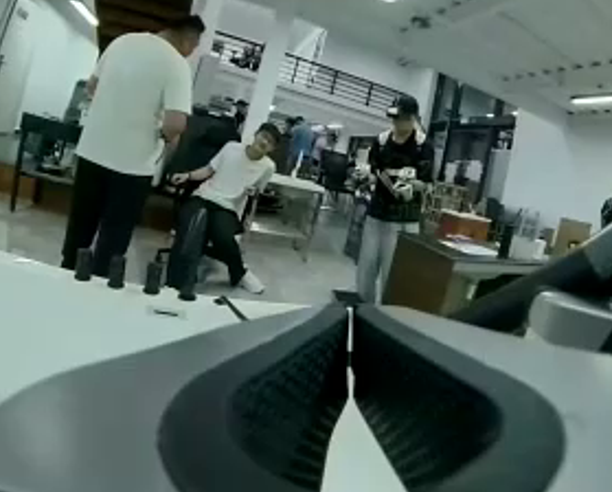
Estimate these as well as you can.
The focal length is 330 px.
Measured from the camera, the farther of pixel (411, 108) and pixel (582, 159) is pixel (582, 159).
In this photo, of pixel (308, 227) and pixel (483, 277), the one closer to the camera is pixel (483, 277).
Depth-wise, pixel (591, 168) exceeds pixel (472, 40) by 3.8 feet.
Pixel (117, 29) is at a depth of 11.8 feet.
